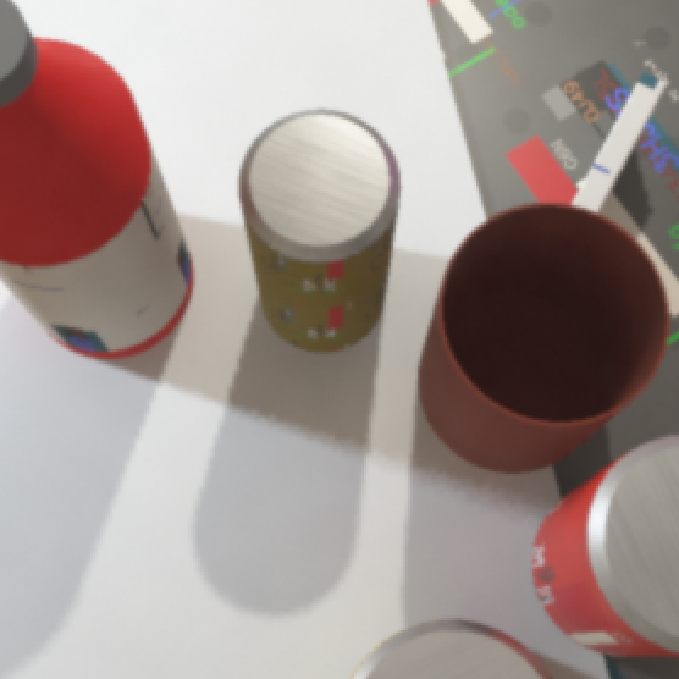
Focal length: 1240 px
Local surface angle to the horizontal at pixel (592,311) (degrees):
90°
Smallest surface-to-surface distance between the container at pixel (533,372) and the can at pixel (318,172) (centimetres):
2.1 centimeters
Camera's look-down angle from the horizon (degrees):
76°
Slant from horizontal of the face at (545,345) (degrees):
0°
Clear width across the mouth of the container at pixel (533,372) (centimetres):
7.4 centimeters
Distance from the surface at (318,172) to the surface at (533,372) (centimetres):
16.0 centimeters
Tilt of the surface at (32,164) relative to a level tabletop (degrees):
63°
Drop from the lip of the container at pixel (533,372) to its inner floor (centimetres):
10.5 centimeters
